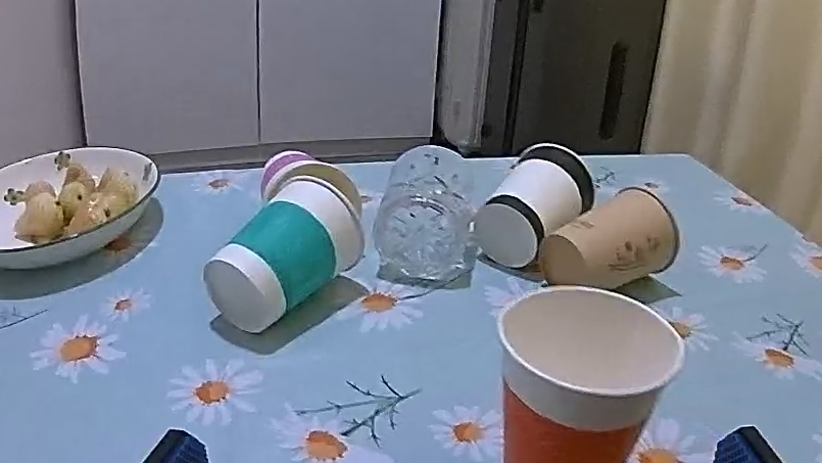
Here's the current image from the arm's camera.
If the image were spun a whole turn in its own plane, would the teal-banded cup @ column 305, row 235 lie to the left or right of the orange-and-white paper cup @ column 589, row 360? left
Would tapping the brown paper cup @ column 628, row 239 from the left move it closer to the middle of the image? no
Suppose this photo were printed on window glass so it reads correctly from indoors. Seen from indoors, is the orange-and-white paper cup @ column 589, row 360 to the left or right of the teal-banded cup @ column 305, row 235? right
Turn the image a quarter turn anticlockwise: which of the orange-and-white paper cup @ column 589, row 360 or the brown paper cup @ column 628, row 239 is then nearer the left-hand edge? the brown paper cup
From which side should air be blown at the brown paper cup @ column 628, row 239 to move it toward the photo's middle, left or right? right
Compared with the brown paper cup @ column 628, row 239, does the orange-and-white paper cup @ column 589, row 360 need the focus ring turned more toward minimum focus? yes
